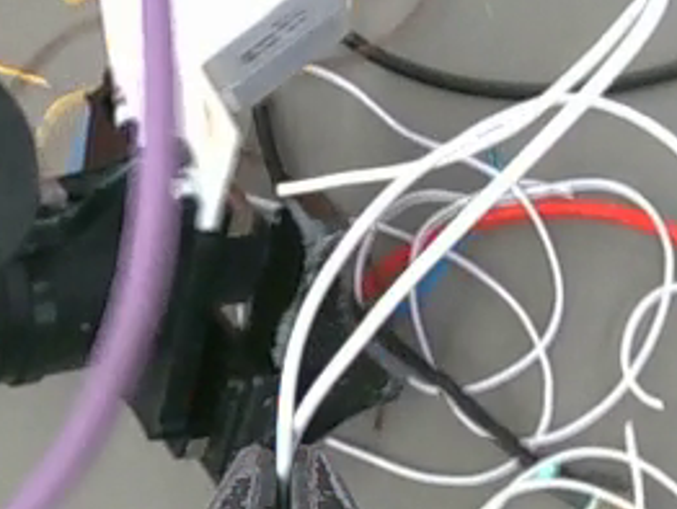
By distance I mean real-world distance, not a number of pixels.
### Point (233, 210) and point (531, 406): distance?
roughly 15.8 cm

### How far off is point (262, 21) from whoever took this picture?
roughly 24.5 cm

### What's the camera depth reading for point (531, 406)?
roughly 37.1 cm

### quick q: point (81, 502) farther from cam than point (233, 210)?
yes

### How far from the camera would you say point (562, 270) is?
roughly 38.3 cm

